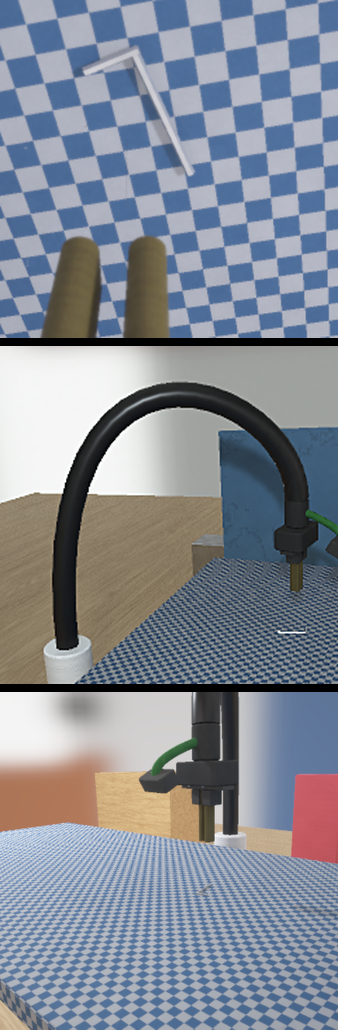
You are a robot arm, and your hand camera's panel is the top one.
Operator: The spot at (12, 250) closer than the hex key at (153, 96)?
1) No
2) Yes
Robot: 1)
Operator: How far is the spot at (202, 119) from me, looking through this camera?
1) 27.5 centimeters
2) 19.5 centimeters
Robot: 2)
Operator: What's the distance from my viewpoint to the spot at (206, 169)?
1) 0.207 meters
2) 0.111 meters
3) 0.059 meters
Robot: 1)
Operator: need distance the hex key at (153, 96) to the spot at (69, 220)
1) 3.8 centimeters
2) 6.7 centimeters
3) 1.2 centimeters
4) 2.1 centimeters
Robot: 2)
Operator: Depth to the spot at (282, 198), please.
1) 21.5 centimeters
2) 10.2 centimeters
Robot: 1)
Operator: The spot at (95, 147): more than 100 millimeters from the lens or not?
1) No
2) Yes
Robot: 2)
